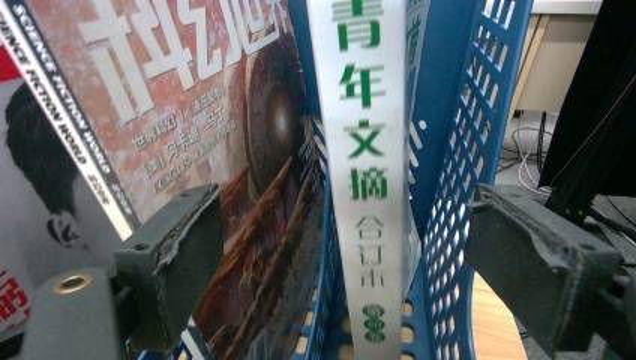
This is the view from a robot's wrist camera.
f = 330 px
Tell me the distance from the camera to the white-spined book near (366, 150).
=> ~7.1cm.
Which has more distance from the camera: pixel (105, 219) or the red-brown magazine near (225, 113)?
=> Pixel (105, 219).
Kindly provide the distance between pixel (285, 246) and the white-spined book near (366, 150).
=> ~17.0cm.
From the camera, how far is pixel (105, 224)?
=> ~21.3cm.
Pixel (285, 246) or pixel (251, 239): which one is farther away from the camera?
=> Pixel (285, 246).
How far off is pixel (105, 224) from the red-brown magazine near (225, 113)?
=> ~12.8cm.
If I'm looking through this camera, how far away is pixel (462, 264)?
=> ~19.5cm.
